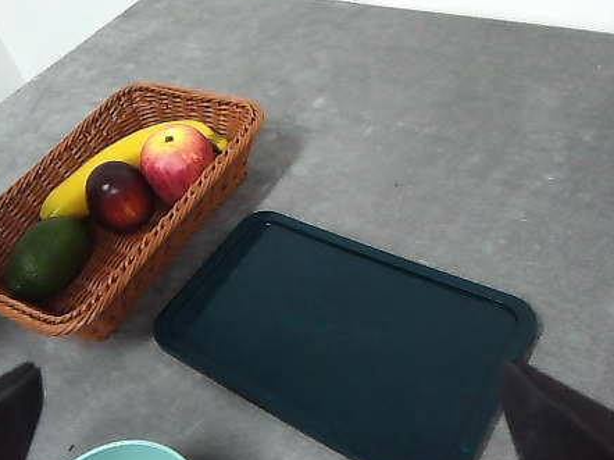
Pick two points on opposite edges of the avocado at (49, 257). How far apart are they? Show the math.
True size ≈ 6.0 cm
Opposite edges: (25, 233), (72, 280)
Size in the image = √((72 - 25)² + (280 - 233)²) = 66 px
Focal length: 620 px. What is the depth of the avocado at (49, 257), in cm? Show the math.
Depth = focal length × true size / size in the image = 620 × 6.0 / 66 = 56.4 cm
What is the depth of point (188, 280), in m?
0.565
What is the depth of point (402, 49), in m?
0.753
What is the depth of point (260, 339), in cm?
49.8
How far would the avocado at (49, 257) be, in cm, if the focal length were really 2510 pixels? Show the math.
Depth = focal length × true size / size in the image = 2510 × 6.0 / 66 = 228.2 cm
